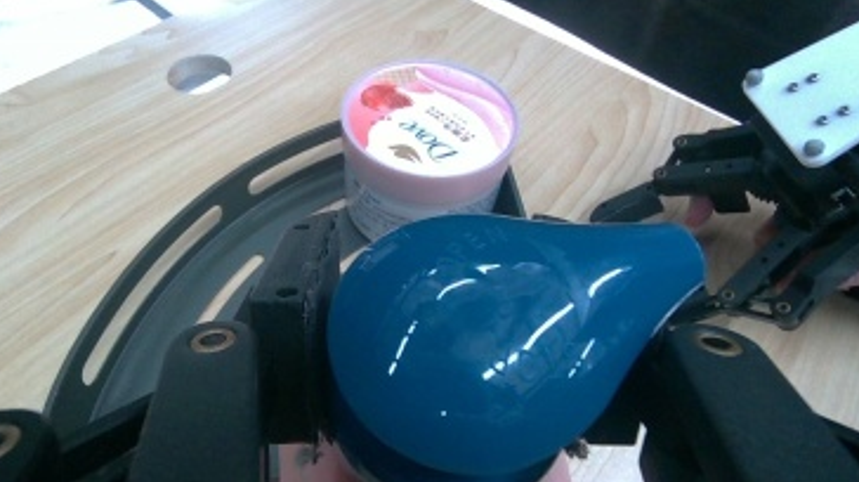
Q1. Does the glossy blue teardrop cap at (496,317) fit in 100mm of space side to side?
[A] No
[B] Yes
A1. [B] Yes

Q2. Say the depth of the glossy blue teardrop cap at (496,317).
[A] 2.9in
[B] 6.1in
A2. [A] 2.9in

